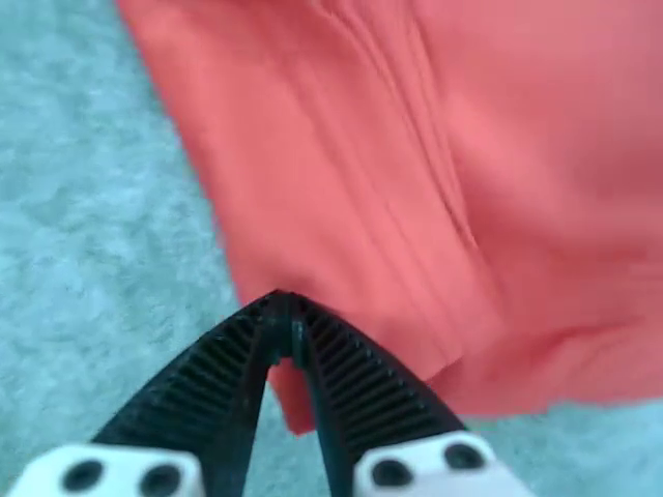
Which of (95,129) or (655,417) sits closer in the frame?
(95,129)

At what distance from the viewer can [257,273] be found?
5.29 inches

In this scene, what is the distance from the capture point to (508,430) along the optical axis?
0.170 metres

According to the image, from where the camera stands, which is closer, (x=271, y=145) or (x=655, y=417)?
(x=271, y=145)

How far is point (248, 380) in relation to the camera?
0.098 metres

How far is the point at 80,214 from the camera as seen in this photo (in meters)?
0.131

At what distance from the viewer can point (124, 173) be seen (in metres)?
0.126

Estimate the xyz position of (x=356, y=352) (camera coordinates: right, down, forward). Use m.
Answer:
(0.007, 0.025, 0.107)

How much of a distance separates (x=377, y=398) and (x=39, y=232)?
0.342 feet

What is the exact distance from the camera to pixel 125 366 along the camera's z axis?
15.4 centimetres

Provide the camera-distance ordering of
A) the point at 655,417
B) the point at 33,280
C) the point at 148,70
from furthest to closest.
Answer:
the point at 655,417 → the point at 33,280 → the point at 148,70

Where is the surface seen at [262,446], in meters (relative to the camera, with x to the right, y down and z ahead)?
(-0.023, 0.074, 0.170)

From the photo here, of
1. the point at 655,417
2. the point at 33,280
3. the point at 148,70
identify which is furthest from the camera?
the point at 655,417

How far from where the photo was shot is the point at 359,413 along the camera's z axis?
0.293 ft

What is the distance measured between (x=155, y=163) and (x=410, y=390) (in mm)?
86

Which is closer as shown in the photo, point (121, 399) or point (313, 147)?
point (313, 147)

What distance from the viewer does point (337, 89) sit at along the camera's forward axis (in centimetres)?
12.1

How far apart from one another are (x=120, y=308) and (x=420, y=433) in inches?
3.97

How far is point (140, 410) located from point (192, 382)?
0.035 feet

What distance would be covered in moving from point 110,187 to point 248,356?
6.2 cm

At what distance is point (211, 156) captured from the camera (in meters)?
0.121

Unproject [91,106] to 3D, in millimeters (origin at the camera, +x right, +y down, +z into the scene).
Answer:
(-59, -34, 119)

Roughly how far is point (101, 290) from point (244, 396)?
7.1 centimetres
